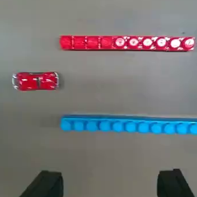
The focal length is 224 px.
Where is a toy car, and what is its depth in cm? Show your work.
Location: (34, 81)
Endpoints: (12, 81), (59, 80)
Span in the image = √((59 - 12)² + (81 - 80)²) = 47 px
Actual span ≈ 12.2 cm
Depth = focal length × actual span / span in the image = 224 × 12.2 / 47 = 58.1 cm
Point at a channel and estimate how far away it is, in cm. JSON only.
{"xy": [129, 82], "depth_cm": 57.1}
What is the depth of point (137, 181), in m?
0.629
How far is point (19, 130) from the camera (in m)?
0.606
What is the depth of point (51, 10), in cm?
54.0
